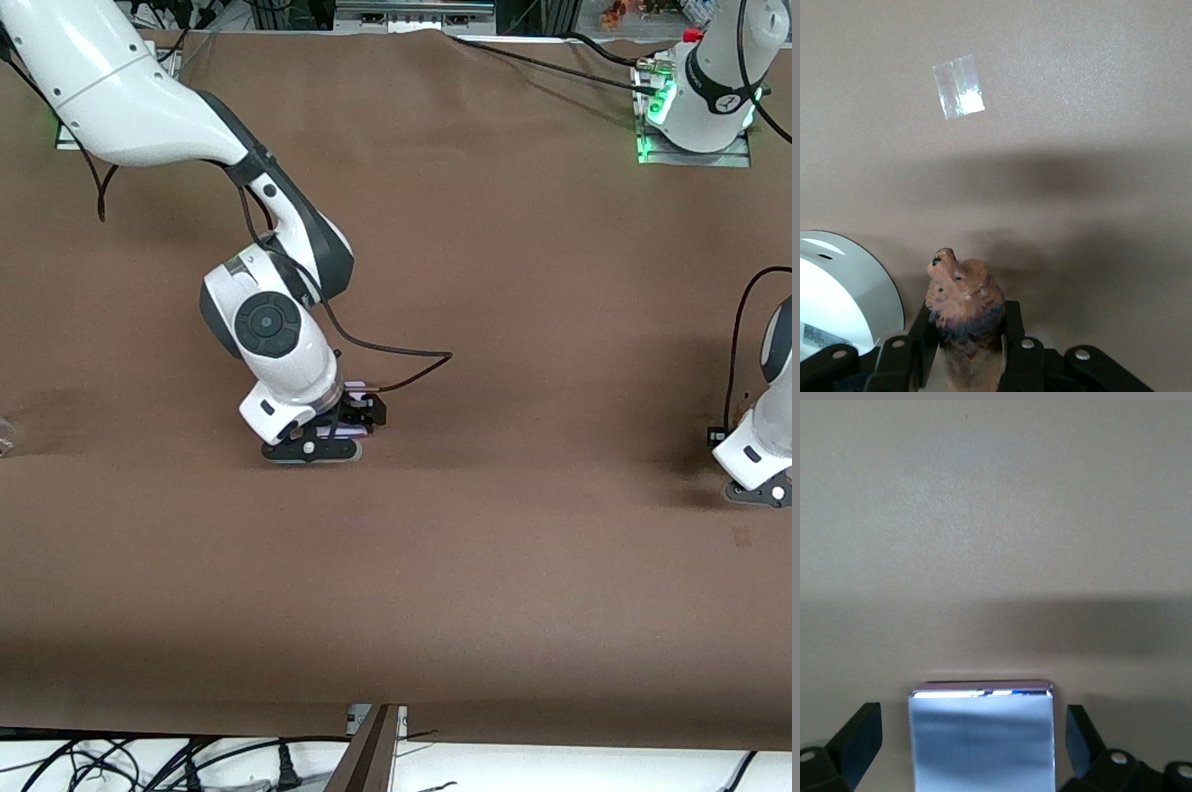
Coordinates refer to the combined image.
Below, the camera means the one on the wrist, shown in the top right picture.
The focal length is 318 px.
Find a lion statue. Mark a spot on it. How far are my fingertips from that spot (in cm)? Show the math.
Where the fingertips would meet: pixel (970, 319), depth ≈ 16.4 cm
Lion statue: pixel (965, 314), depth ≈ 13.5 cm
Ahead = object depth - fingertip depth = 13.5 - 16.4 = -2.9 cm
Right of the fingertips ≈ 0.0 cm
Down from the fingertips ≈ -1.3 cm
Total distance = √(ahead² + right² + down²) = √((-2.9)² + 0.0² + (-1.3)²) = 3.2 cm
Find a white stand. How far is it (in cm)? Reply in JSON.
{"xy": [817, 306], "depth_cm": 18.0}
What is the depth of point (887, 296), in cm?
19.7
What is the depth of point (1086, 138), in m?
0.17
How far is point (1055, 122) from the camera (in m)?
0.17
